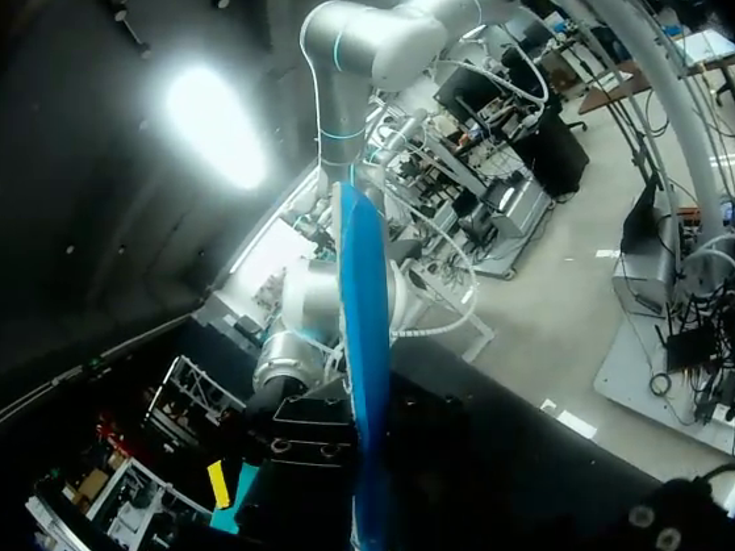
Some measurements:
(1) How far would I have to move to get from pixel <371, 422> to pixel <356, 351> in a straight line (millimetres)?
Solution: About 22 millimetres.
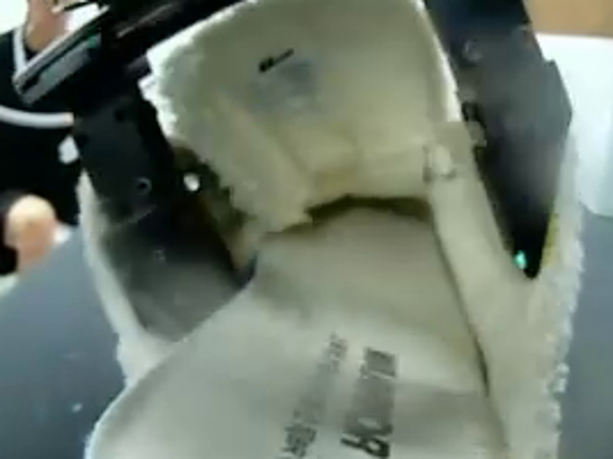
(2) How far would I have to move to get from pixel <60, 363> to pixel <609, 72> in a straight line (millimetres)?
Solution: About 405 millimetres.
